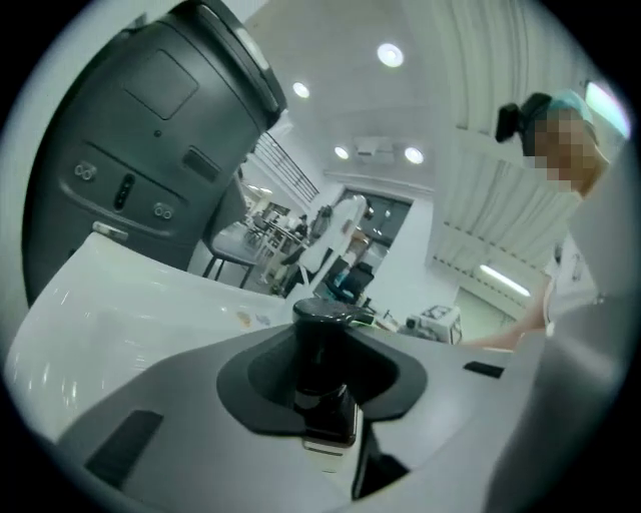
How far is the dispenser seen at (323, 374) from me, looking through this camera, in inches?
Approx. 3.8 inches.

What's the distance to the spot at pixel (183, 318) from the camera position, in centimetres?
Approx. 17.7 centimetres.

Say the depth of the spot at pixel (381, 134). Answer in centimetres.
Approx. 367.7 centimetres.

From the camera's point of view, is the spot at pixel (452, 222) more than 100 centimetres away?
Yep.

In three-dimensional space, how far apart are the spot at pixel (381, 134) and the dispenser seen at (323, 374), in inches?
Approx. 213.6 inches.

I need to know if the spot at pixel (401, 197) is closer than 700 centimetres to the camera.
Yep.

